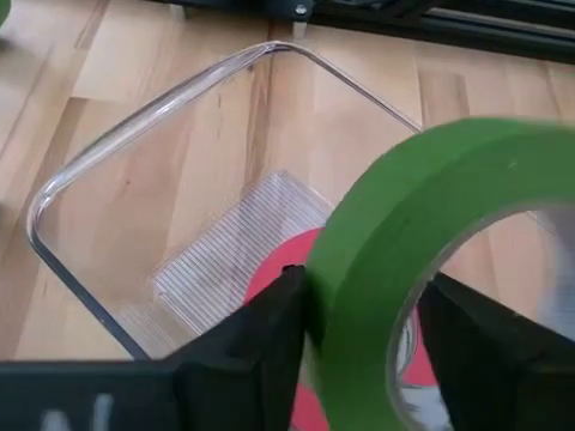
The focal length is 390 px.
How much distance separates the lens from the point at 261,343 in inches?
2.55

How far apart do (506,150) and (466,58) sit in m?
0.335

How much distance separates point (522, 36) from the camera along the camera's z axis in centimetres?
35.5

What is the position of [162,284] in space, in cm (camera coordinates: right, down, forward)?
(-7.8, 4.3, 25.2)

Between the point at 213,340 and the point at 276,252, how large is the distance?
168 mm

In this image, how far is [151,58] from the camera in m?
0.331

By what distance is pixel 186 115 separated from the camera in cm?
30.9

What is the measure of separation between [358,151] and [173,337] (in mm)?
187

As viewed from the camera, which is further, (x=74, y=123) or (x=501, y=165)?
(x=74, y=123)

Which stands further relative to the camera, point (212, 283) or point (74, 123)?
point (74, 123)

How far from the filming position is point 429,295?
9.1 cm

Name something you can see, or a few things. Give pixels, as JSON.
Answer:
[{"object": "green tape", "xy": [482, 228]}, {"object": "clear bin", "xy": [158, 204]}]

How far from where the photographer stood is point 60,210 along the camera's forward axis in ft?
0.885

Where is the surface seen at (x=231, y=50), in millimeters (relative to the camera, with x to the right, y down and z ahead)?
(-47, -142, 341)

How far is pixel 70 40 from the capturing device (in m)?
0.334

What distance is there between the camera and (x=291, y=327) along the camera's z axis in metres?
0.083

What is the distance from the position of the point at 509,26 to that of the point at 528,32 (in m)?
0.020

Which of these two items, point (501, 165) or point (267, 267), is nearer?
point (501, 165)
